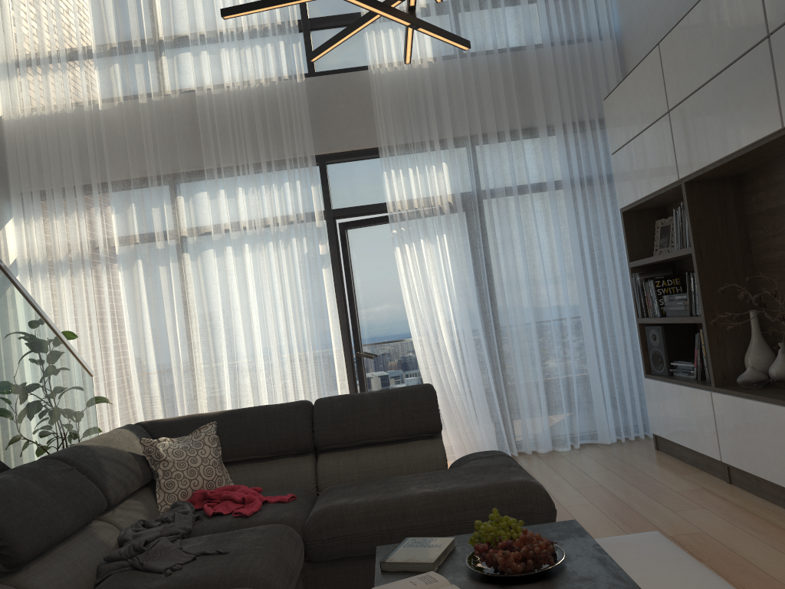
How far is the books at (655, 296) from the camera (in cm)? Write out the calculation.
Edges: (654, 274), (654, 317)
True size ≈ 28.9 cm
Apparent size = 317 − 274 = 43 px
Focal length ≈ 680 px
Distance = focal length × true size / apparent size = 680 × 28.9 / 43 = 457.0 cm
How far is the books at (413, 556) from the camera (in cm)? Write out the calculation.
Edges: (381, 570), (454, 538)
True size ≈ 25.6 cm
Apparent size = √((454 − 381)² + (570 − 538)²) = 80 px
Distance = focal length × true size / apparent size = 680 × 25.6 / 80 = 217.6 cm
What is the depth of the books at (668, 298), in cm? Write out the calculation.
Edges: (648, 281), (687, 316)
True size ≈ 33.8 cm
Apparent size = √((687 − 648)² + (316 − 281)²) = 52 px
Distance = focal length × true size / apparent size = 680 × 33.8 / 52 = 442.0 cm
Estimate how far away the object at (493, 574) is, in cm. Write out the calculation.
Edges: (466, 567), (565, 557)
True size ≈ 29.5 cm
Apparent size = √((565 − 466)² + (567 − 557)²) = 100 px
Distance = focal length × true size / apparent size = 680 × 29.5 / 100 = 200.6 cm
